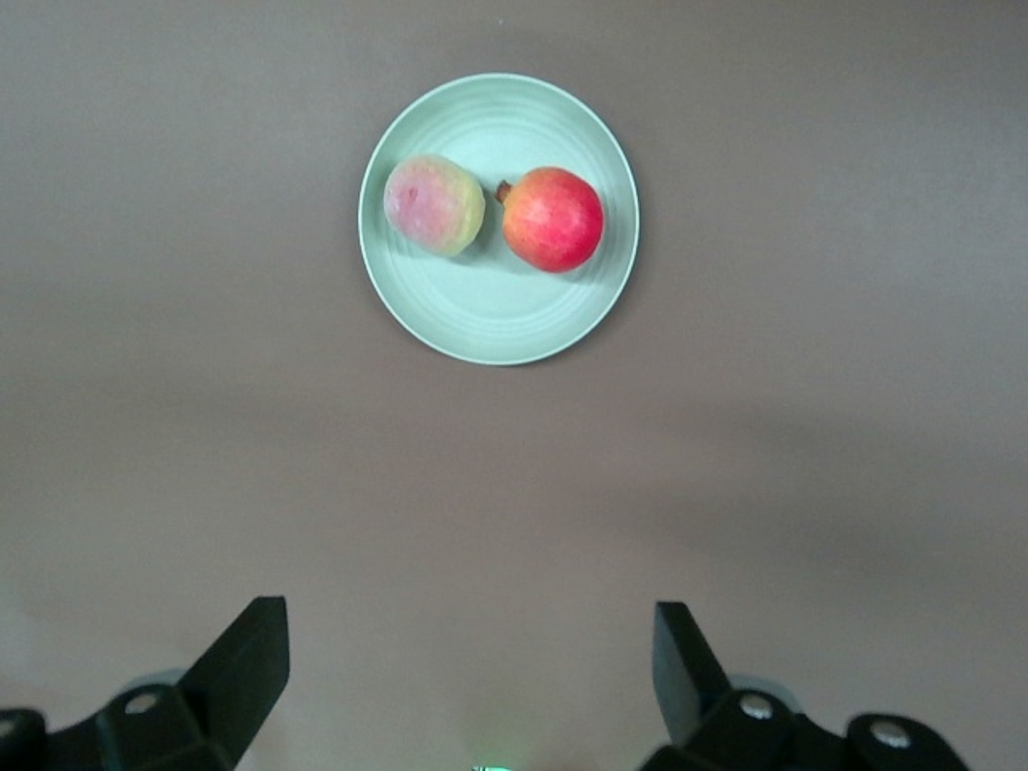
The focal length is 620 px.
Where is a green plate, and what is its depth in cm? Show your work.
Position in the image: (479, 305)
Endpoints: (498, 74), (498, 363)
Size in pixels = 363 − 74 = 289 px
Actual size ≈ 23.0 cm
Distance = focal length × actual size ÷ size in pixels = 620 × 23.0 ÷ 289 = 49.3 cm
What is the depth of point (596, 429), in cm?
56.0
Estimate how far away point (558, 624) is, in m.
0.610
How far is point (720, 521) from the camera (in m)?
0.569
